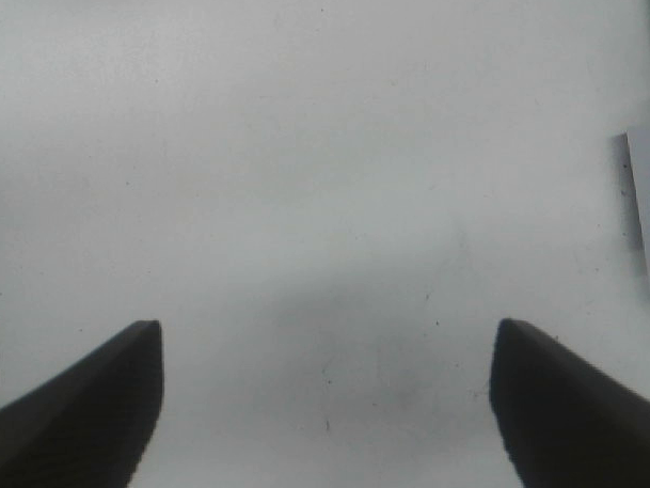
From where the camera sits, does point (131, 461) lie nearer than point (475, 164)? Write 1 for yes and 0 for no. 1
whats closer to the camera point (41, 131) or point (646, 12)
Answer in a sentence. Point (41, 131) and point (646, 12) differ in depth, and the closer of them is point (41, 131).
Estimate the camera's range to point (528, 316). Tell me briefly. The camera is separated from point (528, 316) by 0.29 meters.
Is it the case that point (648, 381) is closer to the camera than point (191, 59)? Write 1 for yes and 0 for no. 0
